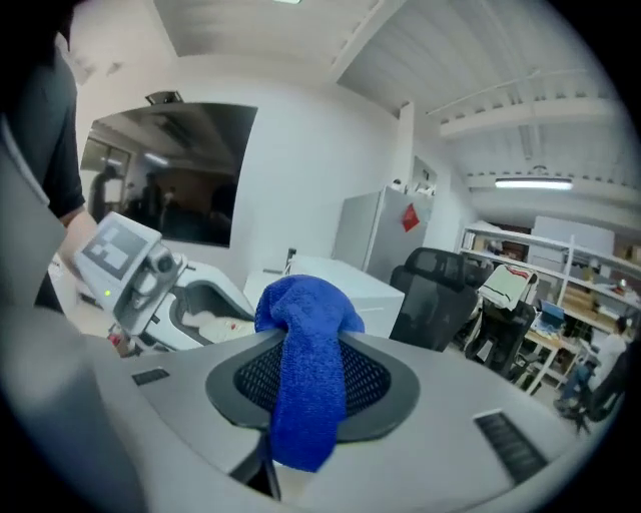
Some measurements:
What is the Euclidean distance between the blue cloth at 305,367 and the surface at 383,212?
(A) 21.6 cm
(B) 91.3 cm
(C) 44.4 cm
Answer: B
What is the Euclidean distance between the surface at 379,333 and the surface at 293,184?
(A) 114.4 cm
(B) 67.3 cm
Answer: A
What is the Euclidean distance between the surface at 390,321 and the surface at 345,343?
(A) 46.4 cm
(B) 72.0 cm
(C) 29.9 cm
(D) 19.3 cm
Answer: A
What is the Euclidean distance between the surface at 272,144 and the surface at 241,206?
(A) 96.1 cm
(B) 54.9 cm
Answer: B
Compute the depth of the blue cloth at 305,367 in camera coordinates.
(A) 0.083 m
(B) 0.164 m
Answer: A
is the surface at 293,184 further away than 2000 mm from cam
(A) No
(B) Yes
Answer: A
